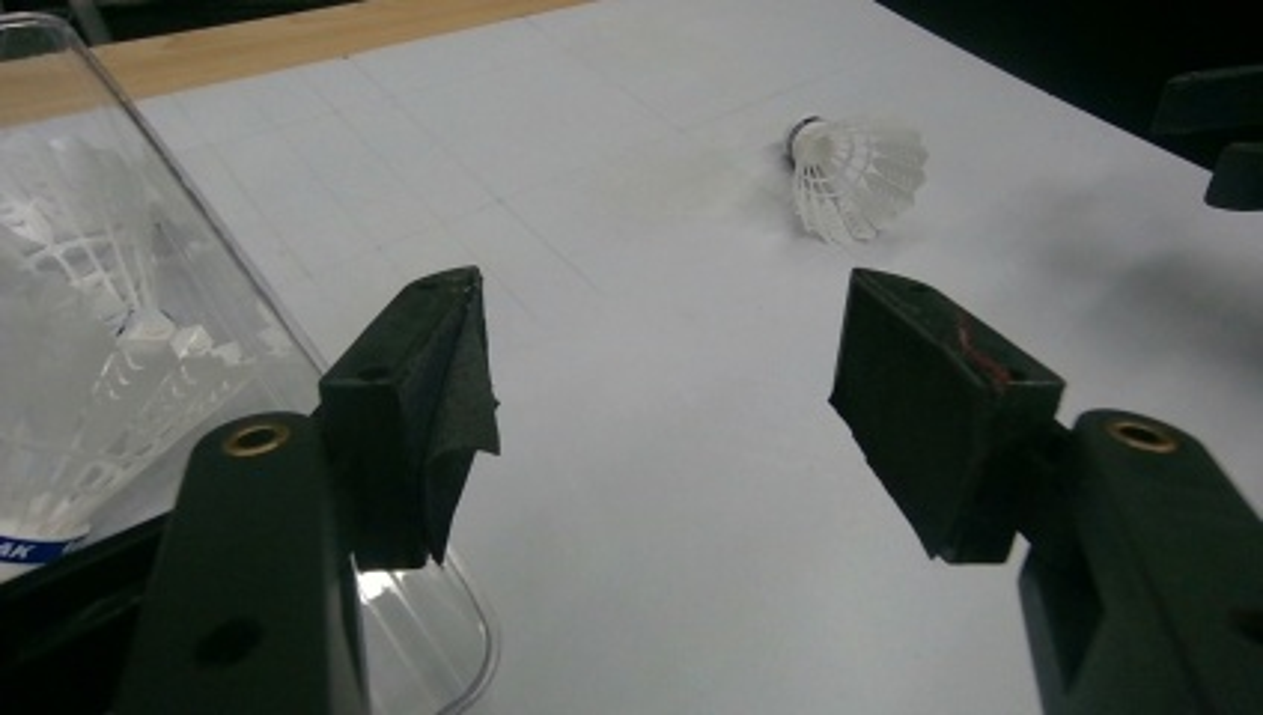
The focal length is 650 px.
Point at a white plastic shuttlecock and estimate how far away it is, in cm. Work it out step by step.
Location: (856, 156)
Edges: (793, 180), (921, 180)
Size in pixels = 921 - 793 = 128 px
Physical size ≈ 5.9 cm
Depth = focal length · physical size / size in pixels = 650 · 5.9 / 128 = 30.0 cm
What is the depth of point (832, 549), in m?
0.21
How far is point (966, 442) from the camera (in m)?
0.08
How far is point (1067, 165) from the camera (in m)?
0.40
